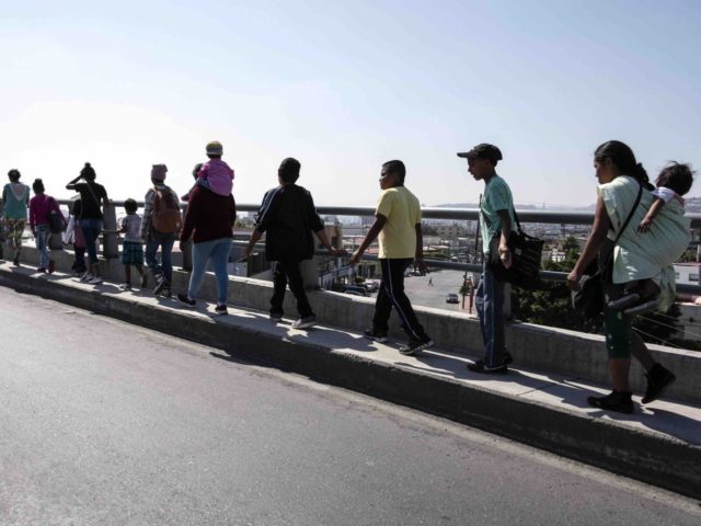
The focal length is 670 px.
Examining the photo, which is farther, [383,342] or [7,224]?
[7,224]

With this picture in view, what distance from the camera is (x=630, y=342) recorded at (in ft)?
14.0

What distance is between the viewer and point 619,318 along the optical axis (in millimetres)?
4172

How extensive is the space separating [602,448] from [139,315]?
19.2ft

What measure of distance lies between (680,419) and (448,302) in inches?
87.4

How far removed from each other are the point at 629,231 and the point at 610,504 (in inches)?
63.5

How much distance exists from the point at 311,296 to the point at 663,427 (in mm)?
4086

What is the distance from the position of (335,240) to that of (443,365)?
7.96 feet

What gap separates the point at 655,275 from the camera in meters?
4.05

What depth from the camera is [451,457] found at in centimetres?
411

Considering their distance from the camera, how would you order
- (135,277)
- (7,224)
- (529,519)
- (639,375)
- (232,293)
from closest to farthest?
(529,519), (639,375), (232,293), (135,277), (7,224)

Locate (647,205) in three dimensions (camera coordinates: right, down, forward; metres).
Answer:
(1.81, -0.35, 4.05)

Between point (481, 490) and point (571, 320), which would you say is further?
point (571, 320)

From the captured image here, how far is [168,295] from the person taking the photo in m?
8.69

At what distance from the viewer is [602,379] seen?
491cm

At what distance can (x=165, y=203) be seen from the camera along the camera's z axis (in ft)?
28.7

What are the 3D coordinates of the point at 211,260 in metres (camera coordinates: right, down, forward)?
(-1.67, -0.03, 8.05)

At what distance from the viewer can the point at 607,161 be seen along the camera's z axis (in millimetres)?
4184

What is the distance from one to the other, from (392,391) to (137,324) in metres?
4.13

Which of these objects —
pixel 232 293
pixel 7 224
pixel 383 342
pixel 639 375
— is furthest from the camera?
pixel 7 224

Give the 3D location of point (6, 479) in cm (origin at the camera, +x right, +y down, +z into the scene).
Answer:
(-186, 117, 359)

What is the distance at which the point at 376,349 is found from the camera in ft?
19.4

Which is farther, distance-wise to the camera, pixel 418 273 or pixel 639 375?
pixel 418 273
